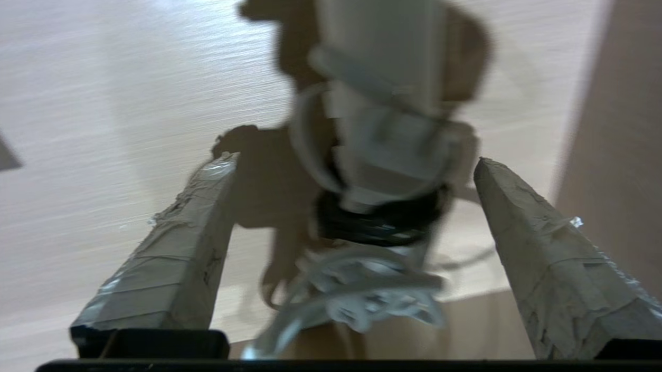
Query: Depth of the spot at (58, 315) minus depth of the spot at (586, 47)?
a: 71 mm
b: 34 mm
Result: b
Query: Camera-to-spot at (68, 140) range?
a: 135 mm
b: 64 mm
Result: a
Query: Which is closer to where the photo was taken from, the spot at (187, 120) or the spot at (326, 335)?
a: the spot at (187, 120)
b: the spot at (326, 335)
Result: a
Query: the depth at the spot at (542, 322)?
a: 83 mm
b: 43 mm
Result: a
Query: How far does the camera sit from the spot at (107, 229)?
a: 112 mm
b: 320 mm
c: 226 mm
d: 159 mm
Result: d
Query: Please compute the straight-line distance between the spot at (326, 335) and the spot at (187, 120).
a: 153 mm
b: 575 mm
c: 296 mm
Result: a
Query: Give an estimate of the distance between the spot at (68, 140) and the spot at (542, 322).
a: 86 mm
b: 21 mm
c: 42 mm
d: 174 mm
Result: d
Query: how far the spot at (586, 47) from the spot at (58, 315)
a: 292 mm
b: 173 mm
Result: a
